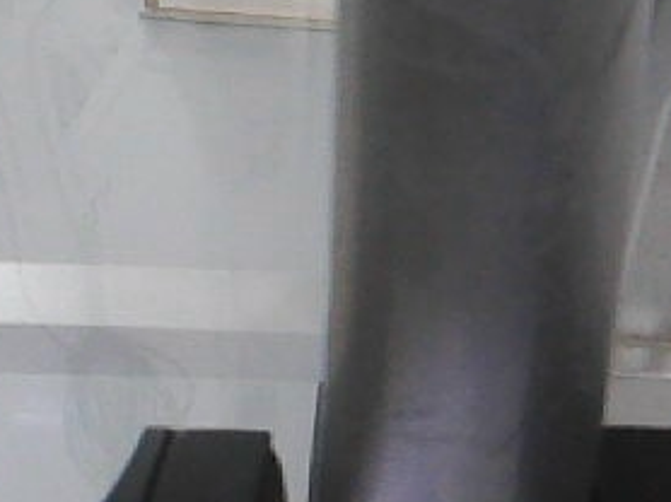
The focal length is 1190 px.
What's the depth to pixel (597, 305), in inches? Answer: 3.7 inches
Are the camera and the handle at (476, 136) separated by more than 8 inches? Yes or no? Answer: no
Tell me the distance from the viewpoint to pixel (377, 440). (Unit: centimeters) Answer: 9.8 centimeters
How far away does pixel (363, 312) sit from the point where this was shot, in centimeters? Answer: 9.4 centimeters
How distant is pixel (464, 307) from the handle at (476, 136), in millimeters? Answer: 14 millimeters
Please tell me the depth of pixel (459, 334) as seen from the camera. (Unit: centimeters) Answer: 9.1 centimeters
